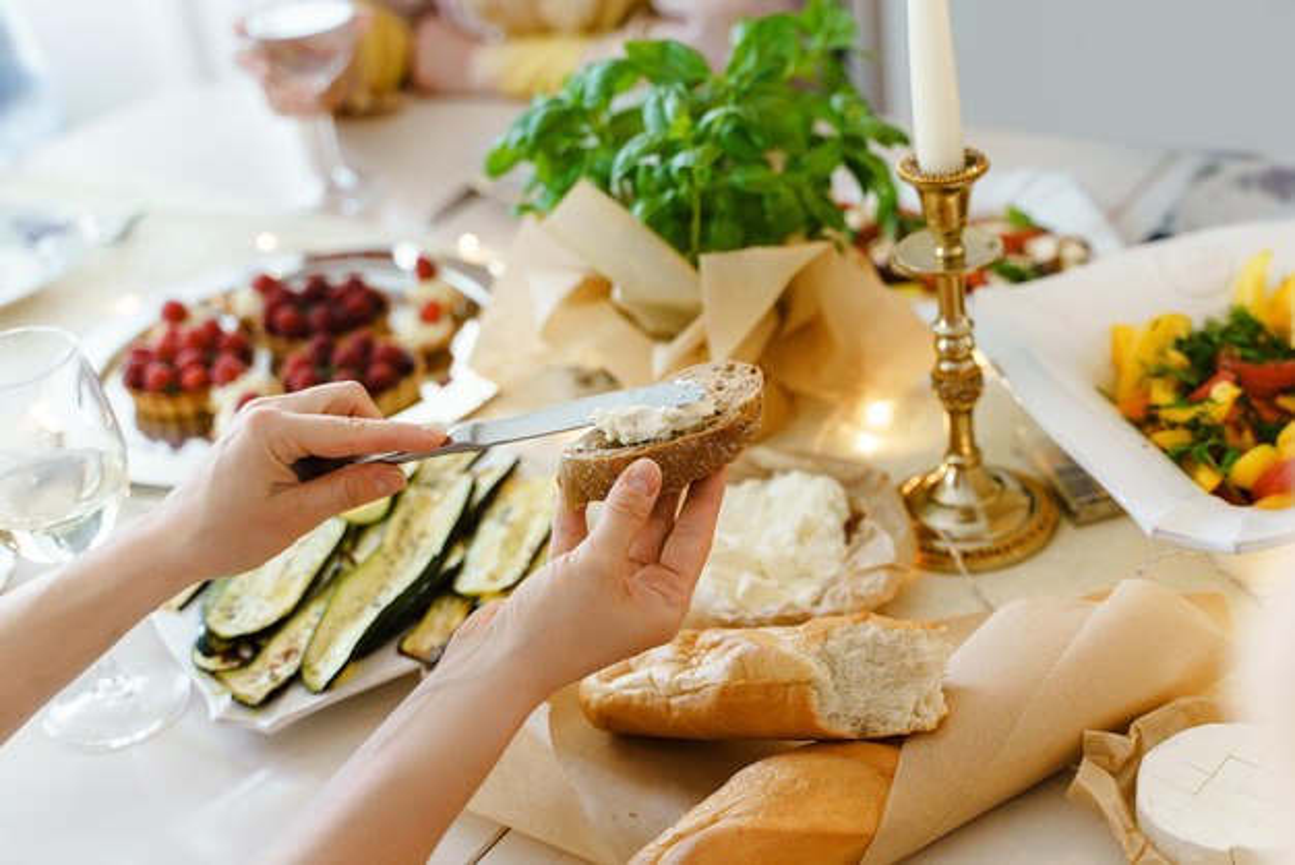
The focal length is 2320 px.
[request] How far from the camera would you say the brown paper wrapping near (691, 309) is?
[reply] The depth is 1.36 m.
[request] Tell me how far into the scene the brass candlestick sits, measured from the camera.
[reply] Its depth is about 1.26 m.
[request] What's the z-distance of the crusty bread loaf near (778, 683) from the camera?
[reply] I'd say 1.06 m.
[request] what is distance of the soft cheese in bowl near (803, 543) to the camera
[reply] I'd estimate 1.20 m.
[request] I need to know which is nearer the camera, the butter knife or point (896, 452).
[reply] The butter knife is in front.
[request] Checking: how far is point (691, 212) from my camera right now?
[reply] The camera is 1.34 m from point (691, 212).
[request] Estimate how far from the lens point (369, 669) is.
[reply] It's about 1.18 m away.
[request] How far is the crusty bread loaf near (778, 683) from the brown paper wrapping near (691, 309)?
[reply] ~0.36 m
